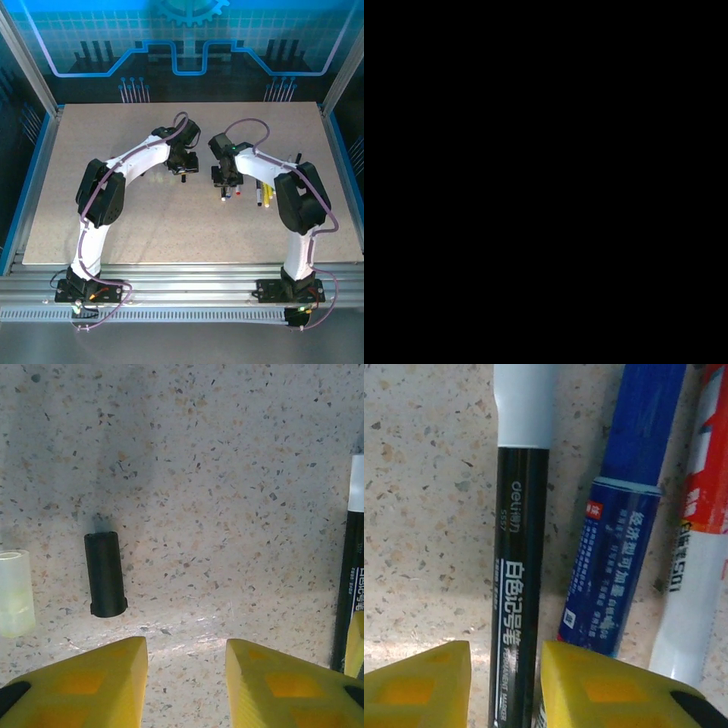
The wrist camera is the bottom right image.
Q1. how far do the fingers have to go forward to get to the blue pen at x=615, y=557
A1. 1.0 cm.

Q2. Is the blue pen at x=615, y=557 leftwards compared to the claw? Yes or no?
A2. No.

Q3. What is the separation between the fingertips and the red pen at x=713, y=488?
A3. 7.3 cm.

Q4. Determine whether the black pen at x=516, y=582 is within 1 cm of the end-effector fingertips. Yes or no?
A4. No.

